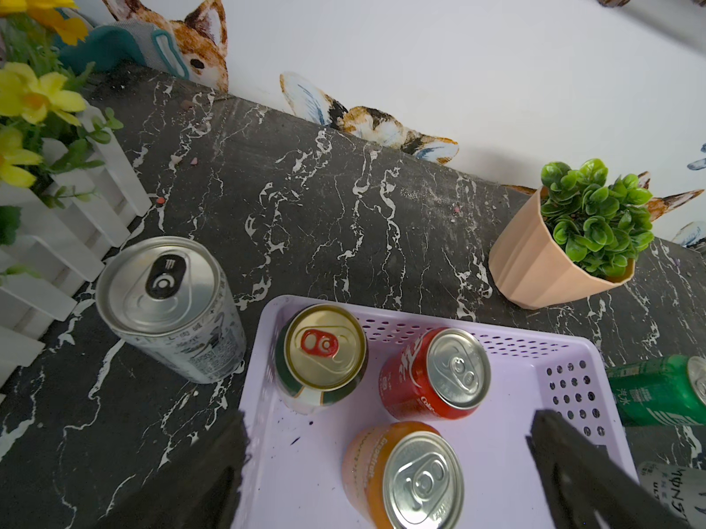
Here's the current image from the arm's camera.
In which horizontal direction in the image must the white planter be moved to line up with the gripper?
right
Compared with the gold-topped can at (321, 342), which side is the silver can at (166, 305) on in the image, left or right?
left
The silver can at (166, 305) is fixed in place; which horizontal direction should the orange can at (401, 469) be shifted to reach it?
left
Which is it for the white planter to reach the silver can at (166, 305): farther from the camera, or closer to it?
closer
